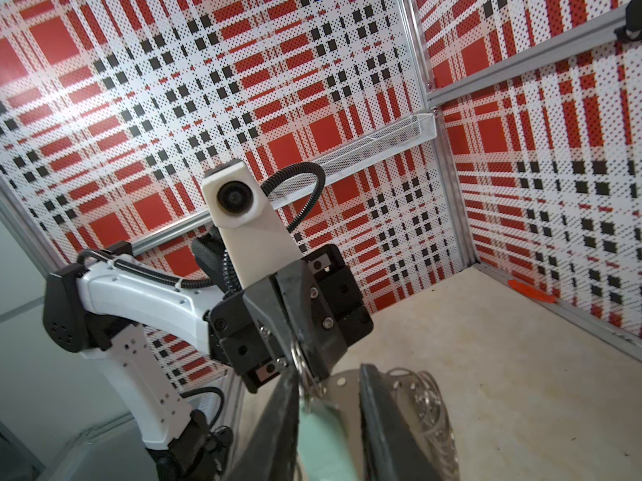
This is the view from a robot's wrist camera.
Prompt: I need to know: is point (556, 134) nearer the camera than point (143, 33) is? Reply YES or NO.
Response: YES.

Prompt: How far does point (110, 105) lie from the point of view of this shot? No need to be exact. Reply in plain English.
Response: Somewhere near 630 millimeters.

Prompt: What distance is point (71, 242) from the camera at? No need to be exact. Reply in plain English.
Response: That's 692 millimeters.

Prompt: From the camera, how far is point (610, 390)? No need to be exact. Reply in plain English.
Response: Point (610, 390) sits about 388 millimeters away.

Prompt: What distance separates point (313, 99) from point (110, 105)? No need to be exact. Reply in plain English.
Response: approx 473 millimeters

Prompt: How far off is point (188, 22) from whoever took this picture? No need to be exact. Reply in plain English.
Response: 610 millimeters.

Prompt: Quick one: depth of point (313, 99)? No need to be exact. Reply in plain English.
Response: Roughly 682 millimeters.

